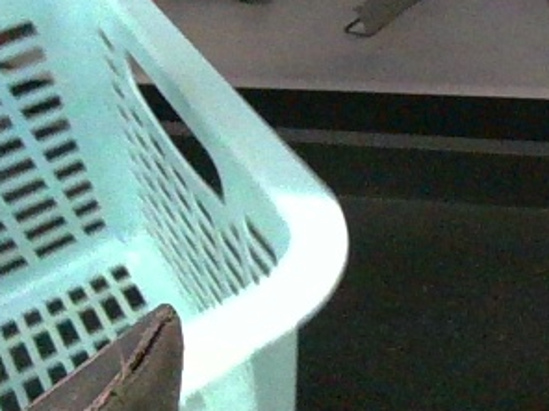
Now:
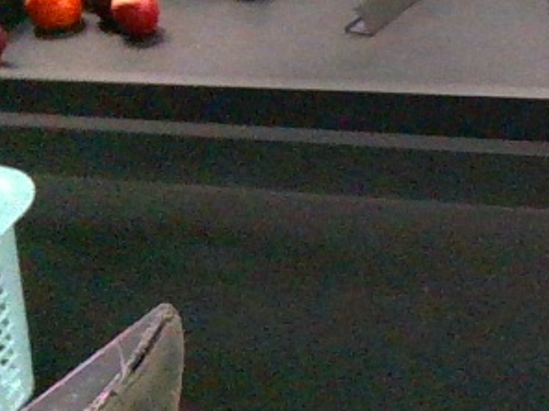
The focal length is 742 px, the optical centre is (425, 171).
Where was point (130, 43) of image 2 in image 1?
hidden
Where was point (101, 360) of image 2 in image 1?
on the gripper
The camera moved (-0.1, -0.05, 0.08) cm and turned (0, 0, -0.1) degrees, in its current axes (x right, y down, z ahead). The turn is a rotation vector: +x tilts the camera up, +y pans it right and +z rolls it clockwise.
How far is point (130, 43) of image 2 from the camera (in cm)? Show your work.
Match in image 1: hidden, so can't triangulate
Depth ~ 117.6 cm
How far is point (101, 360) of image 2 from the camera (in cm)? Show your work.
Match in image 1: it moves with the camera, so can't triangulate
Depth ~ 8.2 cm
